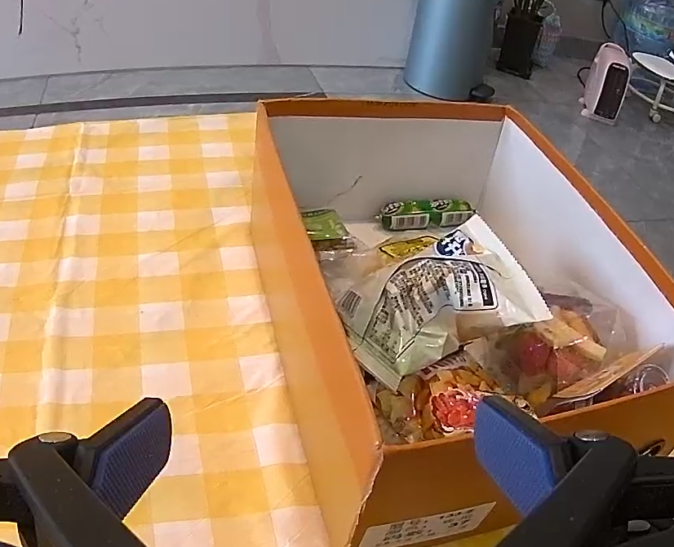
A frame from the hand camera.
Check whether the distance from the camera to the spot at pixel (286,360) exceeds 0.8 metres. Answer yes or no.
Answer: No.
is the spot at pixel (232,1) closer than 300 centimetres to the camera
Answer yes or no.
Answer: Yes.
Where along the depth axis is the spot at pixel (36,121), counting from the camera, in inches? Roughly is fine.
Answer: Around 52 inches.
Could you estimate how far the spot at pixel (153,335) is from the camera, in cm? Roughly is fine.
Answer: Around 38 centimetres.
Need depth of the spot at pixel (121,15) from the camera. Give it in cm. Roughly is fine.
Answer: Around 147 centimetres.
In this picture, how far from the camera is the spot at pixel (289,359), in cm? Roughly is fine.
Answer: Around 35 centimetres.
